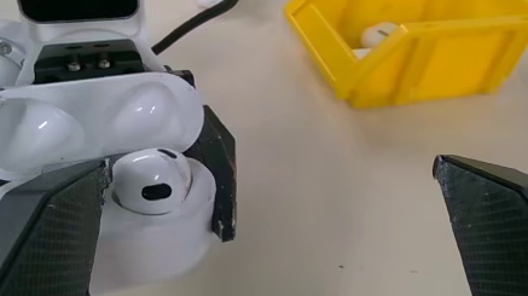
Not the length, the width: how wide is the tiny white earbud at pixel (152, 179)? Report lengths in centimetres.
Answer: 1.8 centimetres
